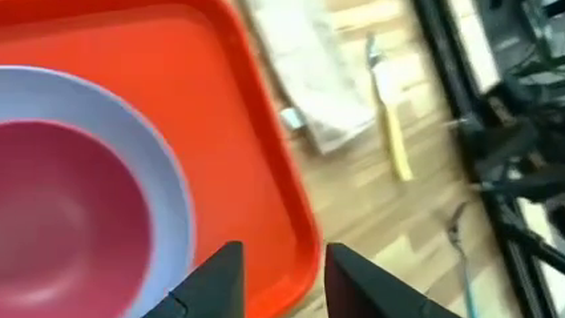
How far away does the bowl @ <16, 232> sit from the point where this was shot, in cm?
29.8cm.
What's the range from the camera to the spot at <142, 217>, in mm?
299mm.
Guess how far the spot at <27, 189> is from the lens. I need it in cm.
29.6cm.
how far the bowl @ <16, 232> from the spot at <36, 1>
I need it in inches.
7.4in.
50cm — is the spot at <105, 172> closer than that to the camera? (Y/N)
Y.
